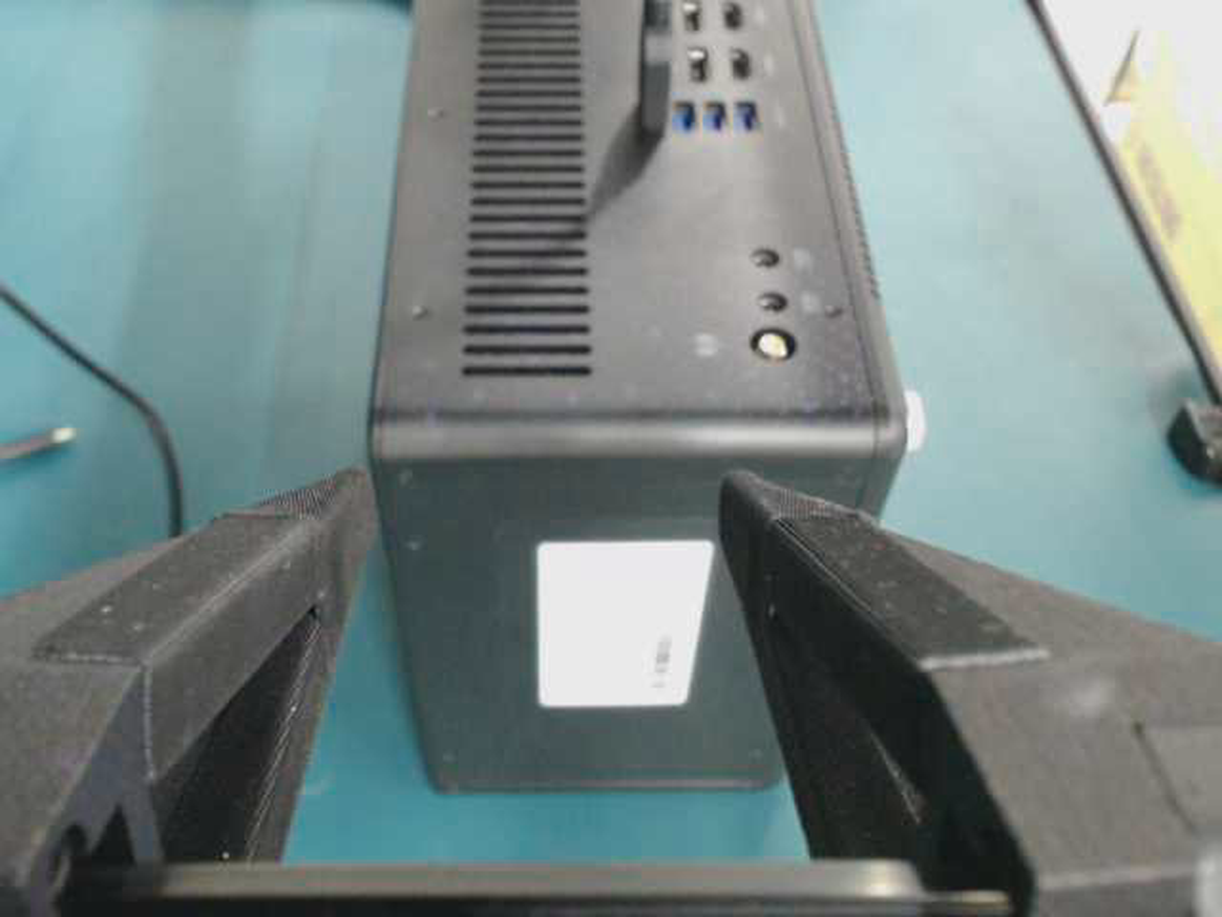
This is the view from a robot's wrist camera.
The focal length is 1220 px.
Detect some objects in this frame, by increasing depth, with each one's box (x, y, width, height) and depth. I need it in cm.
- black computer case: [370, 0, 535, 789], 28.4 cm
- black cable: [0, 283, 183, 254], 50.0 cm

